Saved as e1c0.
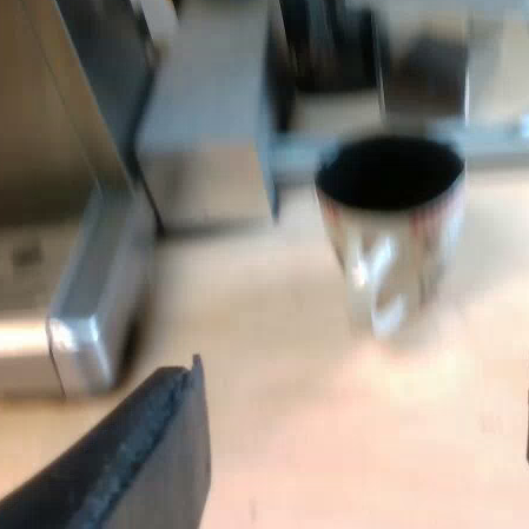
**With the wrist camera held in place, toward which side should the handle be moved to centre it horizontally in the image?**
Left.

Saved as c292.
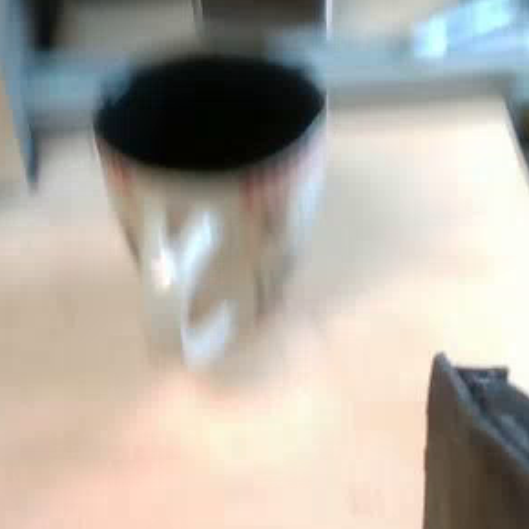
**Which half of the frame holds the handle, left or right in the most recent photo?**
Left.

